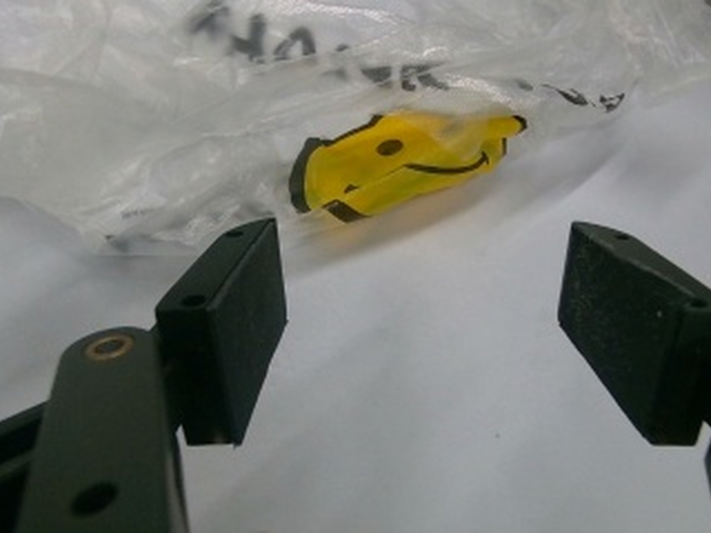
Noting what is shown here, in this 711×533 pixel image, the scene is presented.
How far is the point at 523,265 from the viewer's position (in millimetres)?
199

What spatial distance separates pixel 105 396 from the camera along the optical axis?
0.215 ft

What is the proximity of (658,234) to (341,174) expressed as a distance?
6.12 inches

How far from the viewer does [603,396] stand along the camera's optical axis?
0.549 ft

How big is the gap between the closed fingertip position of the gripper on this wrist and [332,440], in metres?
0.074

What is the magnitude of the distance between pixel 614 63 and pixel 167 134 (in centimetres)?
20.3

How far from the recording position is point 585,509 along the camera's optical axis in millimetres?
144

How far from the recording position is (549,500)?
14.4cm

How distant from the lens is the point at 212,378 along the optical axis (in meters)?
0.078

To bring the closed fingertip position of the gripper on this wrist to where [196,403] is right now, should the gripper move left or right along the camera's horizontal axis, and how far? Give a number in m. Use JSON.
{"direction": "left", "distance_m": 0.038}

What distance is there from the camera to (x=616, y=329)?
8.7cm

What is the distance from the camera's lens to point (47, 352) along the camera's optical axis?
156 mm

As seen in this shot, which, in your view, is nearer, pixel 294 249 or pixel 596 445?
pixel 596 445

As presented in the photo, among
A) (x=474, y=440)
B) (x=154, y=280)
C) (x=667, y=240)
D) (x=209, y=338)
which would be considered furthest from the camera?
(x=667, y=240)

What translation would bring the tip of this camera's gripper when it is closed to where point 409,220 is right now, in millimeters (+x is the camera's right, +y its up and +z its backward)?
(11, 15, -99)

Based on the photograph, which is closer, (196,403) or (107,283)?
(196,403)

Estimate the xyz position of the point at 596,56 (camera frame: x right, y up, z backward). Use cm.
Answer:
(11.5, 10.0, -22.1)

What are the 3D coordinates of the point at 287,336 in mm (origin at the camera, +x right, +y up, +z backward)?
(-23, -24, -168)

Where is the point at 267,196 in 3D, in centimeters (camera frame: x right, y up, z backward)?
(-3.3, 2.7, -18.7)

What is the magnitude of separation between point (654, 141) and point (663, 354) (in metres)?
0.244

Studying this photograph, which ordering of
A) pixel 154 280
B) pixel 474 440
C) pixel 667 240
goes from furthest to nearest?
pixel 667 240
pixel 154 280
pixel 474 440

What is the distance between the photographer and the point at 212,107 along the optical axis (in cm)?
17.8

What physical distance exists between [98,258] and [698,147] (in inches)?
12.38

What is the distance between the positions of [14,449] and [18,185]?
13.1cm

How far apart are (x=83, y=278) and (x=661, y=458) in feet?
0.679

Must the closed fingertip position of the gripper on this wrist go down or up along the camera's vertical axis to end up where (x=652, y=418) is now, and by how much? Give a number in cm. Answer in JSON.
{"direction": "down", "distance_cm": 3.0}
